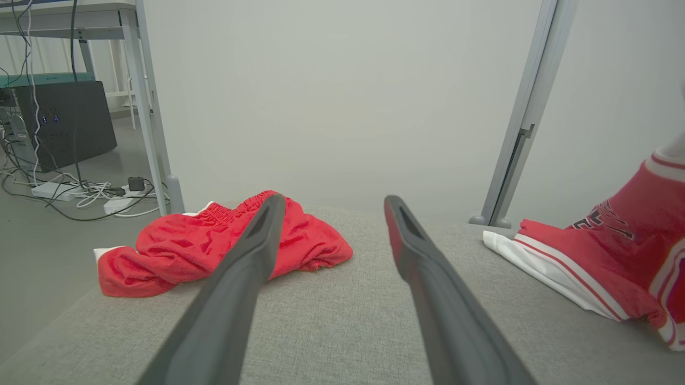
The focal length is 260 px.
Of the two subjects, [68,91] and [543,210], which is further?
[68,91]

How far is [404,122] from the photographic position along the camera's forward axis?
2.223 feet

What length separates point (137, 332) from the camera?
0.231 meters

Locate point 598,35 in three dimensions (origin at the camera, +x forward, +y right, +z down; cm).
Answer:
(53.4, 54.9, -32.1)

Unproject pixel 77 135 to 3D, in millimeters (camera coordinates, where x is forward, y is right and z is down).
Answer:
(1495, -1588, -297)

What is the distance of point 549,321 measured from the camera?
254mm

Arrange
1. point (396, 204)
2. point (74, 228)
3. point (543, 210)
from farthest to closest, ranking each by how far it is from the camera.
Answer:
1. point (74, 228)
2. point (543, 210)
3. point (396, 204)

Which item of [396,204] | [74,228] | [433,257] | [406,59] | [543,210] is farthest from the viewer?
[74,228]

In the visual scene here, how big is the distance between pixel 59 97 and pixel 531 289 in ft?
6.962

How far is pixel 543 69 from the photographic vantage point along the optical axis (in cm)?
58.1

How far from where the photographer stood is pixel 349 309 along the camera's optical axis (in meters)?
0.261

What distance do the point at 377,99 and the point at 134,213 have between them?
1109mm

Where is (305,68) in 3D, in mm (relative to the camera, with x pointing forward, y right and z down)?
(669, -97, -297)

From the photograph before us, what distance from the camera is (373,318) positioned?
25.1cm

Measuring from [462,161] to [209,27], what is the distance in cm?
75.0

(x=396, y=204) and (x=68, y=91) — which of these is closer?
(x=396, y=204)

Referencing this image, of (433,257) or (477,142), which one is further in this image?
(477,142)

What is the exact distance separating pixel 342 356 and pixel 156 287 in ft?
0.676

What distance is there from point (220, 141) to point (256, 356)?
706mm

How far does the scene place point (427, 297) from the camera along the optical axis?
6.6 centimetres

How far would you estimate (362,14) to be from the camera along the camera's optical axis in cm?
60.2

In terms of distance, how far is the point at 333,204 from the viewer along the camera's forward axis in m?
0.803

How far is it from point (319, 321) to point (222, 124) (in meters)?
0.691
